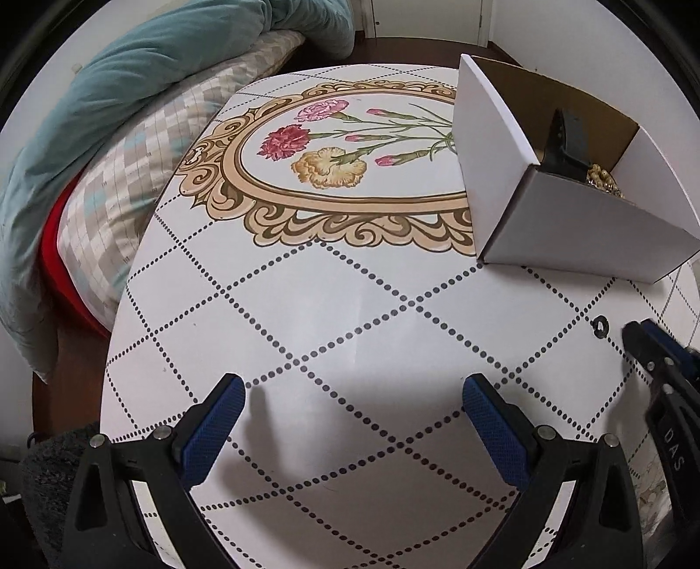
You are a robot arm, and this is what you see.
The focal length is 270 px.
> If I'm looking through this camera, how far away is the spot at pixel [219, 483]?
About 10.5 cm.
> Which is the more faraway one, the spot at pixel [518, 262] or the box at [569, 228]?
The spot at pixel [518, 262].
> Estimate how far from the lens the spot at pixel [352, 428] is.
About 11.1 cm.
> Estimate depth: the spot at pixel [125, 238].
About 19.2 cm.
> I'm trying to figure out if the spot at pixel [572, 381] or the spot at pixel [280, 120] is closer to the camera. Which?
The spot at pixel [572, 381].
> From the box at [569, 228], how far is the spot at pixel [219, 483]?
About 21.2 cm.
